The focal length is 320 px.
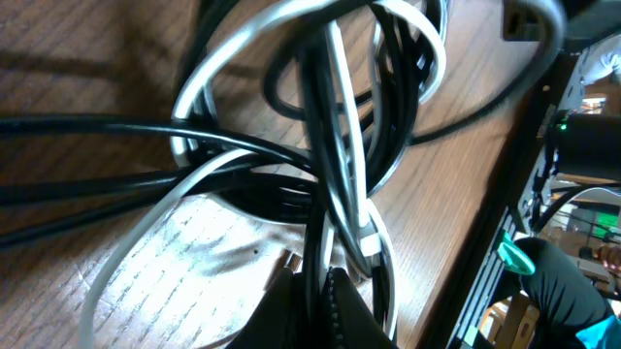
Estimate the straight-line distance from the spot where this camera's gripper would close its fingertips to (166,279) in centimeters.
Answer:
6.1

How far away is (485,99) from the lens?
0.897 feet

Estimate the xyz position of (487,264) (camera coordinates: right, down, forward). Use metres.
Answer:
(0.162, 0.082, 0.291)

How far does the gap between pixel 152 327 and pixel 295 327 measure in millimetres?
78

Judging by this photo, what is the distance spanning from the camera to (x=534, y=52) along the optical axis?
331 millimetres

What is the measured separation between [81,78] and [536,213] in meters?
0.377

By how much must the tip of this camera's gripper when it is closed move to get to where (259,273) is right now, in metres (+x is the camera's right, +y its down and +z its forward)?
(-0.024, 0.013, 0.053)

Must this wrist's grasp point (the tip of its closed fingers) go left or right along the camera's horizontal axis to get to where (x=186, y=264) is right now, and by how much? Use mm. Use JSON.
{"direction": "left", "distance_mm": 49}

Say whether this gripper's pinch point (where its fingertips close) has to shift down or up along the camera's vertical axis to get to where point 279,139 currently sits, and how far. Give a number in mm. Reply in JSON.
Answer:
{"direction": "up", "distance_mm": 50}

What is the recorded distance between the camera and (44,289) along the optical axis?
0.096 m

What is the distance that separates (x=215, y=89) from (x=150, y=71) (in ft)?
0.076

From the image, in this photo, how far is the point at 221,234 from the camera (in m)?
0.132

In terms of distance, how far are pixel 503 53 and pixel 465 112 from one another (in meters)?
0.080

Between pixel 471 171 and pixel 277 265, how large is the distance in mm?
208

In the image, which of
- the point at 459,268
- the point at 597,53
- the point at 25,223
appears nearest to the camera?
the point at 25,223

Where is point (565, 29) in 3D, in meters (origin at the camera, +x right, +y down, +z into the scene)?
(0.083, -0.048, 0.103)

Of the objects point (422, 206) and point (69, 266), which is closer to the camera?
point (69, 266)

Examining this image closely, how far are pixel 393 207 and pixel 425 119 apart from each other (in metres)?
0.065

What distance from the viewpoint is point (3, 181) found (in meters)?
0.086

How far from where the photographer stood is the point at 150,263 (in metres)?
0.116

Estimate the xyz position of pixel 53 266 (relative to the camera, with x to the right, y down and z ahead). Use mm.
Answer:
(-80, 28, 97)

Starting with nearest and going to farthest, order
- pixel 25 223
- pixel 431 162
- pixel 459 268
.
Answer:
pixel 25 223, pixel 431 162, pixel 459 268

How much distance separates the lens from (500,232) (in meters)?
0.296

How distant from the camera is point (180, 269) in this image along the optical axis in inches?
4.86

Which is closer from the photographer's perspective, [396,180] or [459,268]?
[396,180]

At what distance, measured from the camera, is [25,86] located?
0.086 meters

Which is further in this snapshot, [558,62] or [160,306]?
[558,62]
